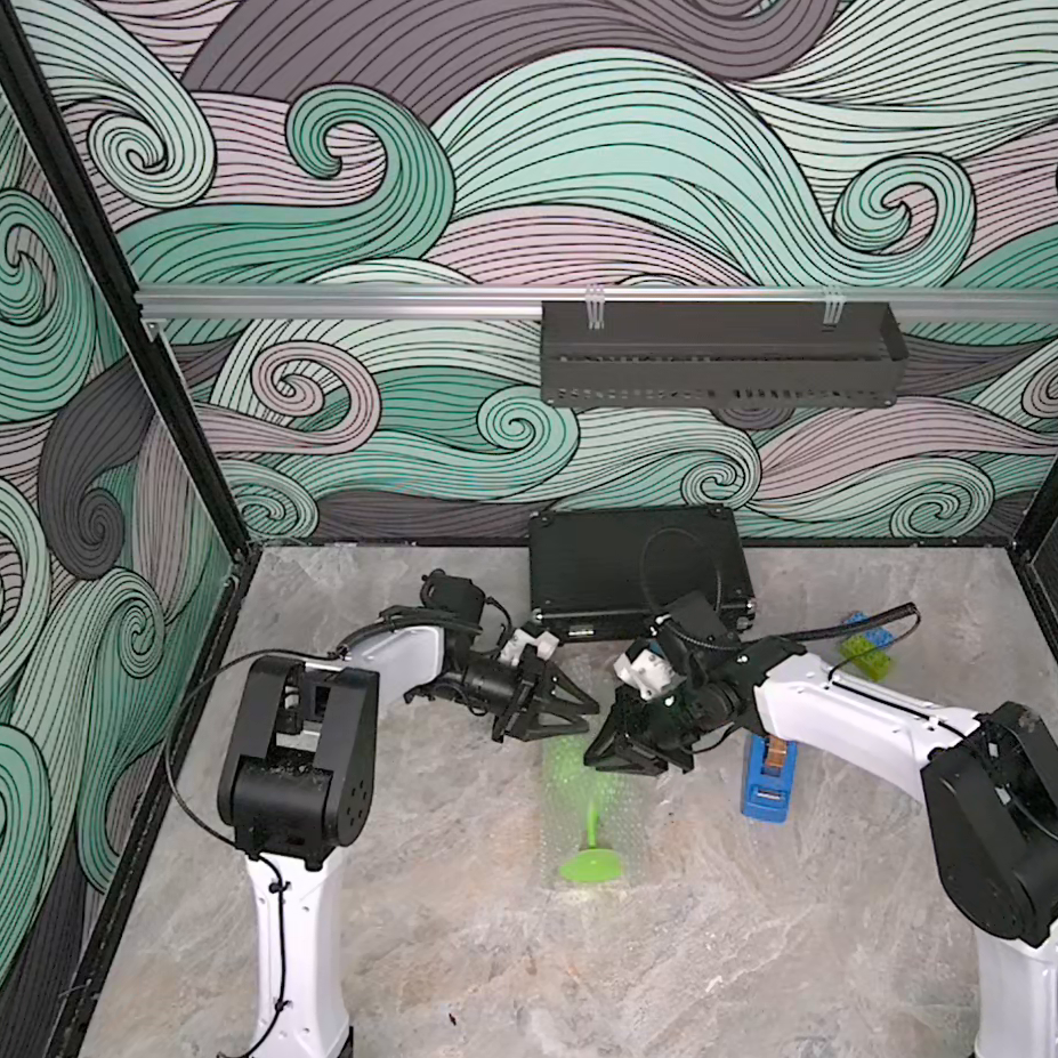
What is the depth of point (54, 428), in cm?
86.8
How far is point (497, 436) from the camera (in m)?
1.151
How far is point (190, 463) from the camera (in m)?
1.135
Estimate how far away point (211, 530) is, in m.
1.213
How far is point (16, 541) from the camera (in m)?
0.811
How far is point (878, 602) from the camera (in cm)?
117.8
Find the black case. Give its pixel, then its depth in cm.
(643, 567), 79.8 cm
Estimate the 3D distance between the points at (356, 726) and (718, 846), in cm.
50.1
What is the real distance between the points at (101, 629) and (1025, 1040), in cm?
98.9
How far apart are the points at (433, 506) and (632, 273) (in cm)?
46.0
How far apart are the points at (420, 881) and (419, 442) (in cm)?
58.8
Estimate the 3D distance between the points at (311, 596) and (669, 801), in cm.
58.7
